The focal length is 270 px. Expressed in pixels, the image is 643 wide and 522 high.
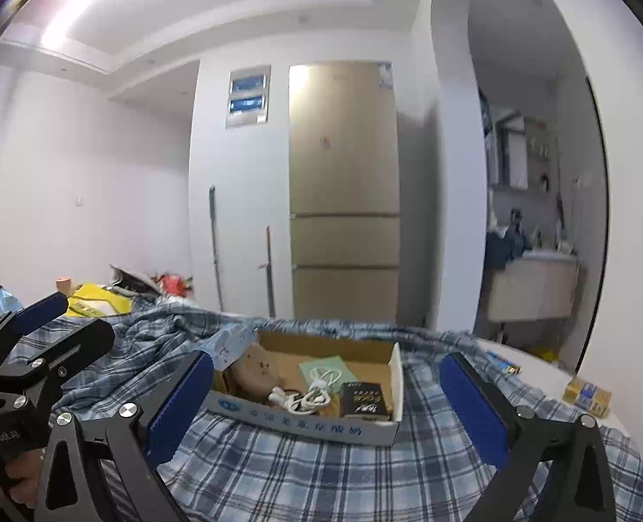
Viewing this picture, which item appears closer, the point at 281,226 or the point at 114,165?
the point at 281,226

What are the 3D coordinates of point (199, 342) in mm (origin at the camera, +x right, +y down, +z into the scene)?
(-235, 155, 463)

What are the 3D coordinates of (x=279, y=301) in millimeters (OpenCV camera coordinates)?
(-292, 275, 1832)

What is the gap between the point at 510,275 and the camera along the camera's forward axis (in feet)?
3.97

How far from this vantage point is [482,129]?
1122 millimetres

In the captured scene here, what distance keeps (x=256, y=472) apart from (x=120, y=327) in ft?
1.34

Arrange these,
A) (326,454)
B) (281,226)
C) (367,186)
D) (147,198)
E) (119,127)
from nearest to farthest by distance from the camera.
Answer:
(326,454)
(367,186)
(281,226)
(119,127)
(147,198)

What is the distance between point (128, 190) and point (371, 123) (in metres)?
2.75

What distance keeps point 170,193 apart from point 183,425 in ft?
11.97

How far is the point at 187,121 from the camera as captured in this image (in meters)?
3.12

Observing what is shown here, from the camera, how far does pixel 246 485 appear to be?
177 millimetres

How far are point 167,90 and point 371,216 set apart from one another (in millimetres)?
2651

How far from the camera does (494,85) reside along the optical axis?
1.40 meters

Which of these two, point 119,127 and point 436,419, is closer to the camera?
point 436,419

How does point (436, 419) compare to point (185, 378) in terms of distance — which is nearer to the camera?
point (185, 378)

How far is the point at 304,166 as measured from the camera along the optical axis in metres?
1.22

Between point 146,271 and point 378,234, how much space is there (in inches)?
112.67

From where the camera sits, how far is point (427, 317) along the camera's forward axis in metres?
1.52

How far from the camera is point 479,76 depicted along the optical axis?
140.6cm

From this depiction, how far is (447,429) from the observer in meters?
0.24

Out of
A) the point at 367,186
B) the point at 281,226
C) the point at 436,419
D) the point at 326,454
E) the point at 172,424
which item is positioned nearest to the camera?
the point at 172,424

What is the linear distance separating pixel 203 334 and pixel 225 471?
0.34 metres

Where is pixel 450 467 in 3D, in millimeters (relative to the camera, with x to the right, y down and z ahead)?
(130, 204, 186)
